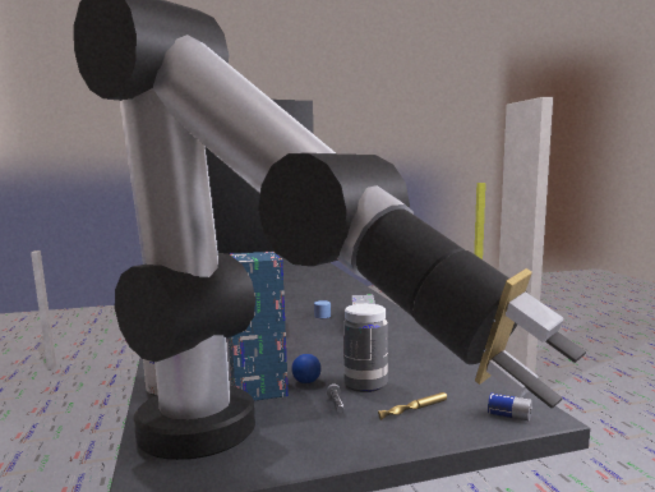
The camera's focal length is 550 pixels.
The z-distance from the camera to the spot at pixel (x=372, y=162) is 53.6 cm.
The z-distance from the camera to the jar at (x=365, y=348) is 73.0 cm.
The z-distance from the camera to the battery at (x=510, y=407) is 63.9 cm.
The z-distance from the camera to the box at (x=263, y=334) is 72.1 cm.
